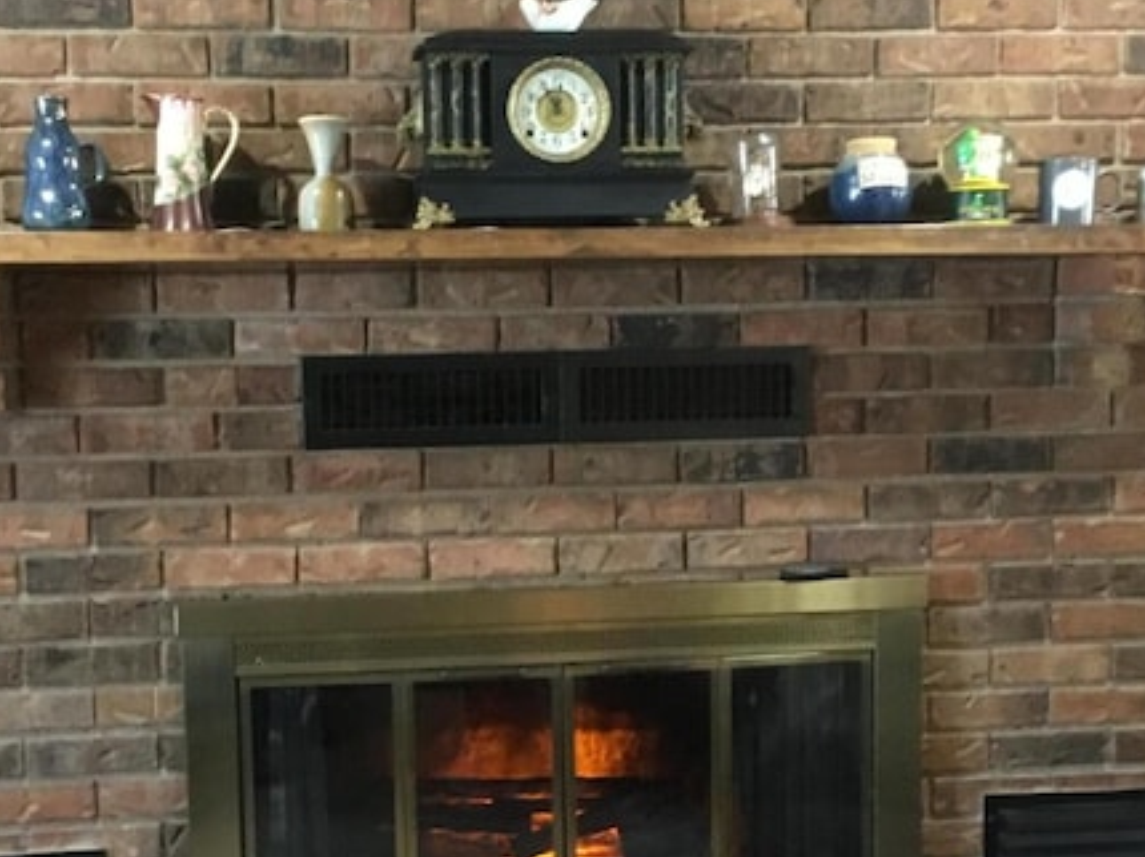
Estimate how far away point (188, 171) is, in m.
2.627
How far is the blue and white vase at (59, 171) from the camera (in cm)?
259.4
